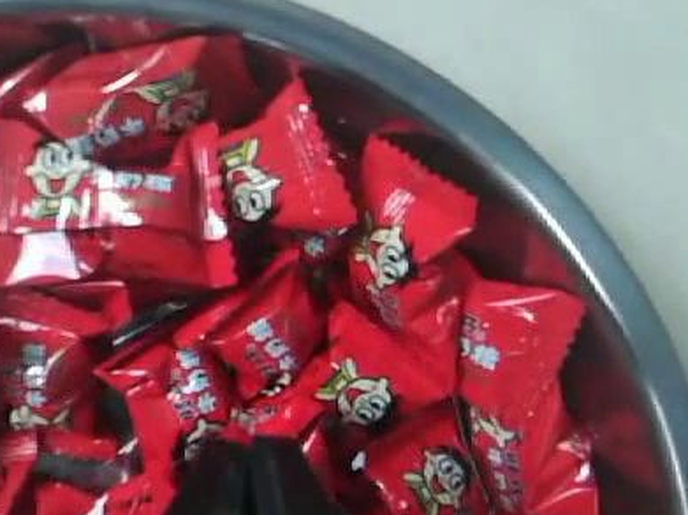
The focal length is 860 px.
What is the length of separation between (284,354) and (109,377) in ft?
0.113

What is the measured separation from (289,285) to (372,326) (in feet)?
0.065

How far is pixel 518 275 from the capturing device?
171 mm

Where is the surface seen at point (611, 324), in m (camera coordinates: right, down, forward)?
(0.047, 0.012, 0.160)

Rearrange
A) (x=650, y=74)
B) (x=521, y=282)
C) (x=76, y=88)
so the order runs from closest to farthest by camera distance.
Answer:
1. (x=76, y=88)
2. (x=521, y=282)
3. (x=650, y=74)

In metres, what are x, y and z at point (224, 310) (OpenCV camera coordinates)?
(-0.023, 0.010, 0.163)

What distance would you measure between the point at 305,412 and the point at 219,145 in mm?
57

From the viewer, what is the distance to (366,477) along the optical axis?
176mm

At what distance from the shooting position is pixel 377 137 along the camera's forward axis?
0.164m

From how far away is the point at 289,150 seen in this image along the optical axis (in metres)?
0.154

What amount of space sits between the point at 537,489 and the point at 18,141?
120 millimetres

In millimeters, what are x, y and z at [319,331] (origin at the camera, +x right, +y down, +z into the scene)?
(-5, 15, 175)

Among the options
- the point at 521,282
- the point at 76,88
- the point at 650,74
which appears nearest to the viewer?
the point at 76,88

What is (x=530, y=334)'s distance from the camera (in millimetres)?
166

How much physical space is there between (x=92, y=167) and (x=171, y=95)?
0.019m

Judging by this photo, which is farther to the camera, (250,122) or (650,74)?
(650,74)

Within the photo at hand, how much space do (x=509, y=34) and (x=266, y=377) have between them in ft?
0.294

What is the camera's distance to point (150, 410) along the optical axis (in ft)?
0.549

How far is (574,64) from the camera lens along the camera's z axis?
0.194 meters

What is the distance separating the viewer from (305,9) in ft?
0.488

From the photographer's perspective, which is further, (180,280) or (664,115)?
(664,115)

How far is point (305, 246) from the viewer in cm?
17.1
